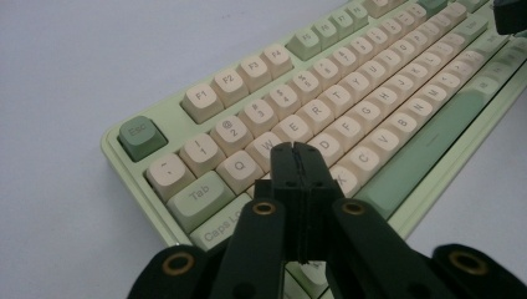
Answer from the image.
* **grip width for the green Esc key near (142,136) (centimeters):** 1.8
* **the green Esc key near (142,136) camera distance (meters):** 0.133
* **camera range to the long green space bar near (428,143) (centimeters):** 14.9
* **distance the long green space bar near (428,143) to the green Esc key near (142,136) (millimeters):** 152
